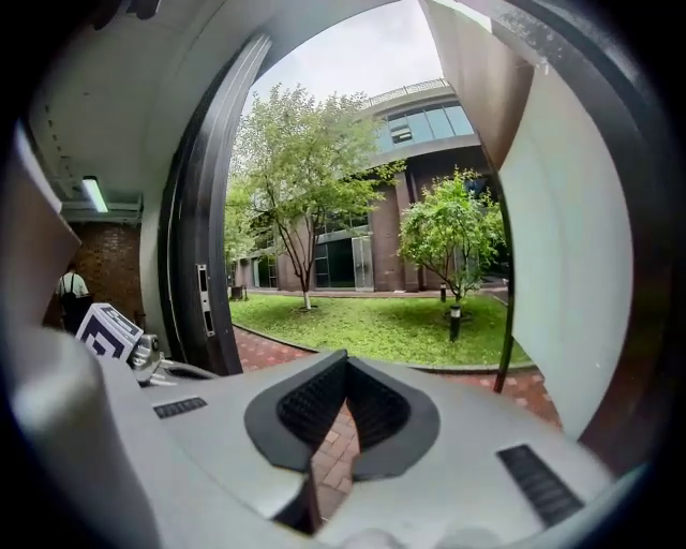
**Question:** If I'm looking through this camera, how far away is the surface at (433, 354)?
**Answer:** 175.9 cm from the camera.

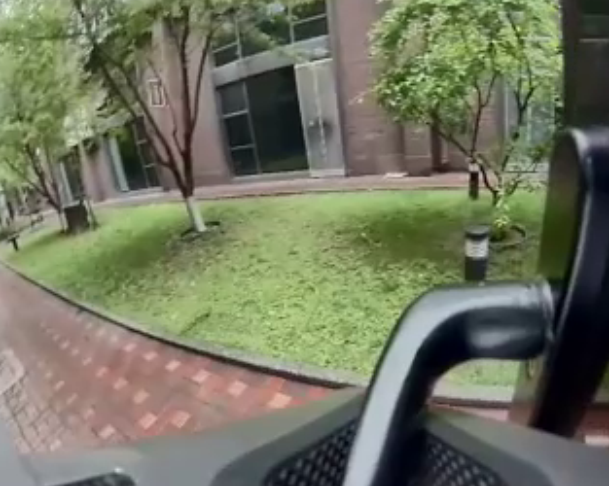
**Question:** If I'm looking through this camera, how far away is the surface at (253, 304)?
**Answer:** 234.4 cm from the camera.

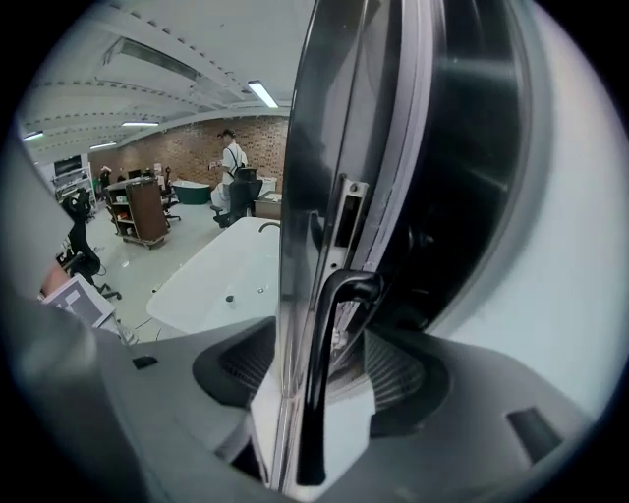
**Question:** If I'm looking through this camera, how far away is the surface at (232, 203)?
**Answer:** 165.7 cm from the camera.

